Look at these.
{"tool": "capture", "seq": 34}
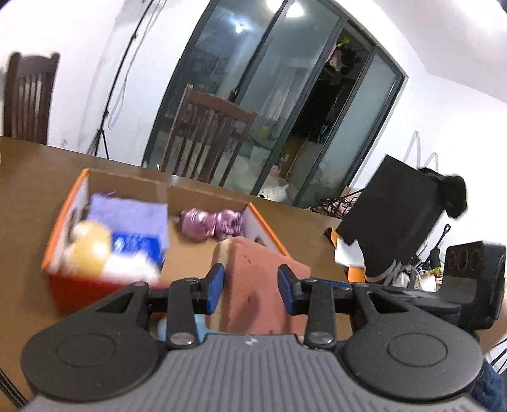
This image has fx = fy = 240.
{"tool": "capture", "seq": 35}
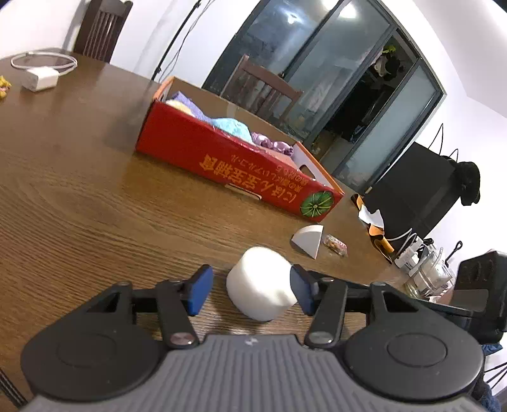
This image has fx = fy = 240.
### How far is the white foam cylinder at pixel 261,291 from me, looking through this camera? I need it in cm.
16.4 cm or so.

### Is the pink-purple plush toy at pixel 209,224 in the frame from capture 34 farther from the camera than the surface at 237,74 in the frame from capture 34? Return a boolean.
False

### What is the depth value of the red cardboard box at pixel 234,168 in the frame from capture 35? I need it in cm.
That's 30.4 cm.

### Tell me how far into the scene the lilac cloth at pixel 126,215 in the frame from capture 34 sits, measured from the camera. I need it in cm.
Close to 33.2 cm.

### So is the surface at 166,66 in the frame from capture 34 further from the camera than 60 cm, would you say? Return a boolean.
True

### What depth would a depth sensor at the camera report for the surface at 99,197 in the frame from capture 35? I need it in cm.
Roughly 17.7 cm.

